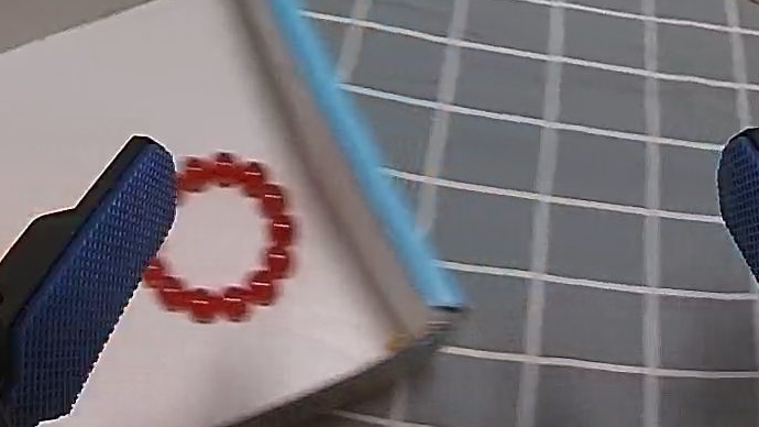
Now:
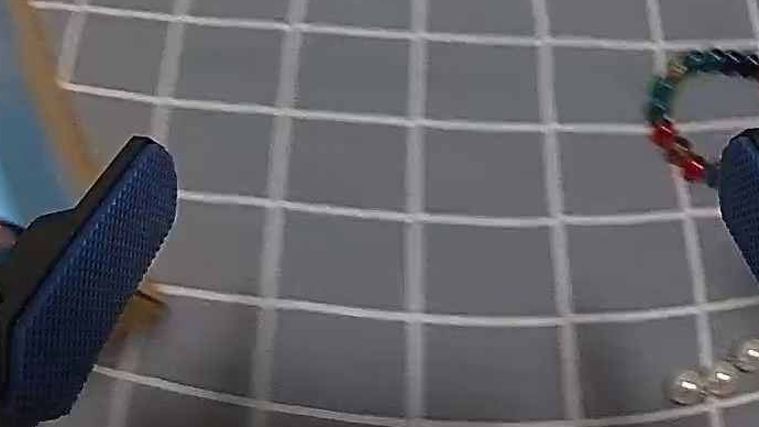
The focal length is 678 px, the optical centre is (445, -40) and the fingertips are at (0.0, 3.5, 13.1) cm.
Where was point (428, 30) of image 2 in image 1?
[660, 135]
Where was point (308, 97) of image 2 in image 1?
[563, 186]
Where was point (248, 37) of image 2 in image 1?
[508, 130]
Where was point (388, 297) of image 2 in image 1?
[632, 357]
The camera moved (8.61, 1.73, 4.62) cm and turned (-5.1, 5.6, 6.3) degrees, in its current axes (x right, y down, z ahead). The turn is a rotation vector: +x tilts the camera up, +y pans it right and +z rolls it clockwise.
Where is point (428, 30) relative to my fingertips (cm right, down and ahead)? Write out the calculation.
Match in image 1: (660, 135)
Lens distortion: too large to triangulate
Depth by eye ~ 27.1 cm
Right of the camera = (x - centre x) * depth / focal length = (428 - 445) * 27.1 / 678 = -0.7 cm
Down from the camera = (y - centre y) * depth / focal length = (30 - (-40)) * 27.1 / 678 = 2.8 cm
From the fingertips = (right, down, depth) - fingertips = (-0.7, 2.8, 27.1) - (0.0, 3.5, 13.1) = (-0.7, -0.7, 14.0) cm
Between the fingers? no
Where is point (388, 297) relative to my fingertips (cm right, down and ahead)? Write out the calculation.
Match in image 1: (632, 357)
Lens distortion: too large to triangulate
Depth by eye ~ 20.4 cm
Right of the camera ~ -1.9 cm
Down from the camera ~ 11.2 cm
From the fingertips = (right, down, depth) - fingertips = (-1.9, 11.2, 20.4) - (0.0, 3.5, 13.1) = (-1.9, 7.7, 7.3) cm
Between the fingers? no
